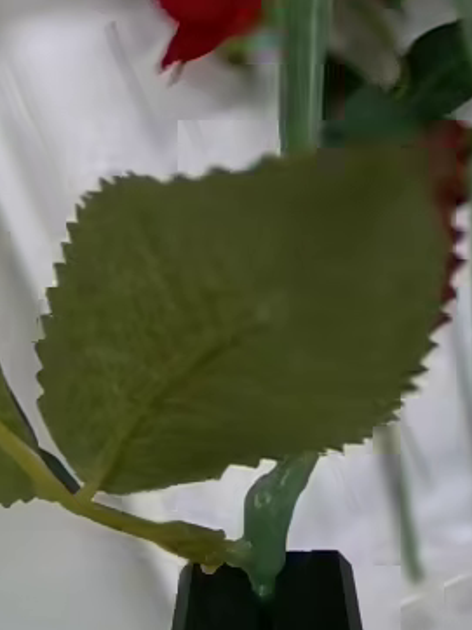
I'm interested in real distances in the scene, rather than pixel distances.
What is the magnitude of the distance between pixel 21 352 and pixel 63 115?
0.348 ft

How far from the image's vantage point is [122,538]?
0.323m

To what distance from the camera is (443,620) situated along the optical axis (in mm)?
299

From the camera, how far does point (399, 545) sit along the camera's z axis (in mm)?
319

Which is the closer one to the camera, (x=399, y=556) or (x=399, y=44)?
(x=399, y=44)

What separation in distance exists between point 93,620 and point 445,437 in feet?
0.587

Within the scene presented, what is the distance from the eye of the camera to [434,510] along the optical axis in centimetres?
31.8

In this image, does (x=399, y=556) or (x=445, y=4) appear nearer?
(x=445, y=4)

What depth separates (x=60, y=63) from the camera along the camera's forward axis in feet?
0.934

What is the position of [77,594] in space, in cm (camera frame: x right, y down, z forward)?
(-7.1, 12.5, 32.5)

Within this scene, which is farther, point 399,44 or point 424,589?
point 424,589

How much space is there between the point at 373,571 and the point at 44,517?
0.149 m

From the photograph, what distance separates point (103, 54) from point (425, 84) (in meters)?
0.137

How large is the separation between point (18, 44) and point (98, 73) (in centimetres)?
3.6

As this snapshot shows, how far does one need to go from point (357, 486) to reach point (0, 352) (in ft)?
0.556

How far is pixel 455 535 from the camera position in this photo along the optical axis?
319mm

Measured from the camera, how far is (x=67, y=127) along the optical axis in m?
0.288

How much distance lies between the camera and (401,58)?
0.279 metres

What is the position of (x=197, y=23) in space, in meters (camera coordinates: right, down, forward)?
(-0.014, -0.105, 0.235)

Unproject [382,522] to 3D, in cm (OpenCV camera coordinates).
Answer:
(6.6, 9.2, 31.7)

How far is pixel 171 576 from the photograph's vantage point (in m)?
0.323
